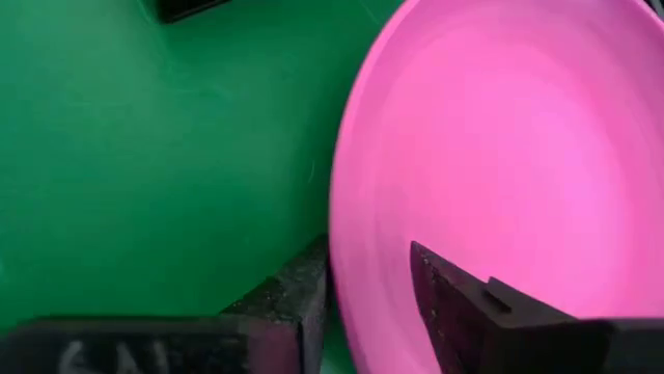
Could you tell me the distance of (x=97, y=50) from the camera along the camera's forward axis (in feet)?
0.292

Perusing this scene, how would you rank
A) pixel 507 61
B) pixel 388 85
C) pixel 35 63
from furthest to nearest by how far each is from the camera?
pixel 507 61
pixel 388 85
pixel 35 63

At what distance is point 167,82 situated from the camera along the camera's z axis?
0.097 meters

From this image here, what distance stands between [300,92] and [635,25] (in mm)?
139

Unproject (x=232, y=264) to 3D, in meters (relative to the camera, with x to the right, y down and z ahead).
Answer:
(-0.030, 0.023, 0.102)

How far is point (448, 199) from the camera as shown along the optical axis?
0.397 ft

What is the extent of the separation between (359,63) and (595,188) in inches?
4.51

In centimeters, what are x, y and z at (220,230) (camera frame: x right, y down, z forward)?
(-3.4, 1.2, 10.1)

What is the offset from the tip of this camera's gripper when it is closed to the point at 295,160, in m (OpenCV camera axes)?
(-0.023, -0.028, 0.001)

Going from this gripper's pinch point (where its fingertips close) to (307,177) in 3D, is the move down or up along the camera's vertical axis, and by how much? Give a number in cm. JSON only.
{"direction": "up", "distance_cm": 2.2}

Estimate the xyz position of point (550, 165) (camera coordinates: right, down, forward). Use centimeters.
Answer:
(9.0, -1.0, 13.8)

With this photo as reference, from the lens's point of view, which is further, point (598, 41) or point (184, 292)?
point (598, 41)

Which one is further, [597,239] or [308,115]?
[597,239]

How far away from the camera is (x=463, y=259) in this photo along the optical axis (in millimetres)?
120

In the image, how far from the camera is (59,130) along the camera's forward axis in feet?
0.278

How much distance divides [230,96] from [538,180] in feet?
0.401

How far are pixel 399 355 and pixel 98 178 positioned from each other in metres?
0.102

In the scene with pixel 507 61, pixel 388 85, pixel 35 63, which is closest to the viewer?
pixel 35 63

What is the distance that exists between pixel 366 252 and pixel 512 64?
0.097 meters

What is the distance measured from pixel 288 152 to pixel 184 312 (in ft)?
0.186

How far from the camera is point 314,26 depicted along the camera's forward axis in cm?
11.7

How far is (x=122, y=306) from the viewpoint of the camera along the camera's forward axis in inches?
3.56

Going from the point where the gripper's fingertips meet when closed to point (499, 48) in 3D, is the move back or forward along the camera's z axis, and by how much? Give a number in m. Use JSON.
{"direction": "forward", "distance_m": 0.022}

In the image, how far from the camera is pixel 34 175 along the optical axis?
83 mm

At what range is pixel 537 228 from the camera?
5.26 inches

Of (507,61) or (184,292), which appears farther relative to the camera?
(507,61)

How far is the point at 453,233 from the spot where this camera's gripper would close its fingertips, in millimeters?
35
